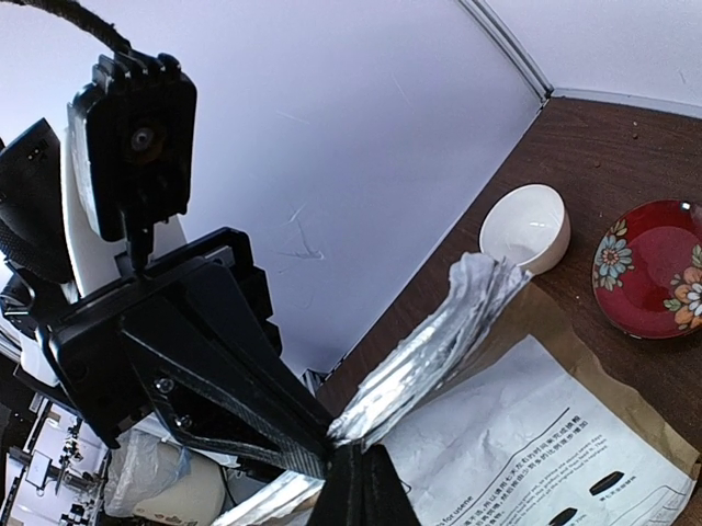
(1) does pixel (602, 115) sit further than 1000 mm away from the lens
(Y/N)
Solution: N
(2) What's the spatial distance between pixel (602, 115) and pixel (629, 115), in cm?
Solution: The distance is about 5 cm.
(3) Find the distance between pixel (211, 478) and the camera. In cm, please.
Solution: 70 cm from the camera.
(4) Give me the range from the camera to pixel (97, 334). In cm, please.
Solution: About 10 cm.
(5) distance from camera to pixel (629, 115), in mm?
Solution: Looks like 402 mm.
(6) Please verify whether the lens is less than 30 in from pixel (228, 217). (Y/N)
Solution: Y
